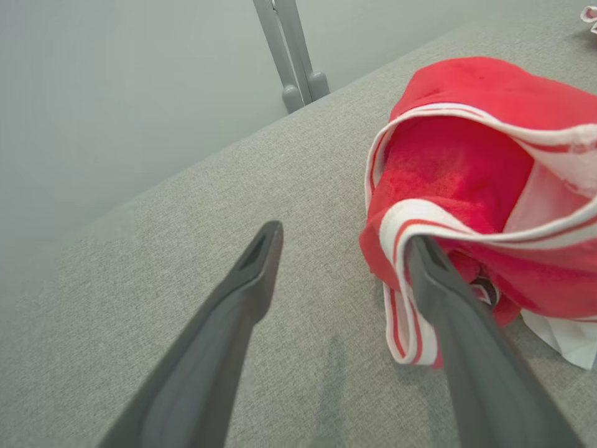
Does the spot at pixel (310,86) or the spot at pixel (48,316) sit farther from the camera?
The spot at pixel (310,86).

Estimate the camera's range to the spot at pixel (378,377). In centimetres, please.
Approx. 16.7 cm.

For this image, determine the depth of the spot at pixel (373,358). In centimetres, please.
Approx. 17.3 cm.

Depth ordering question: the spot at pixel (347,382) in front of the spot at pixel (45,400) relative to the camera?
Yep.

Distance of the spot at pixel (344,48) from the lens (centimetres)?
Approx. 64.4 cm.

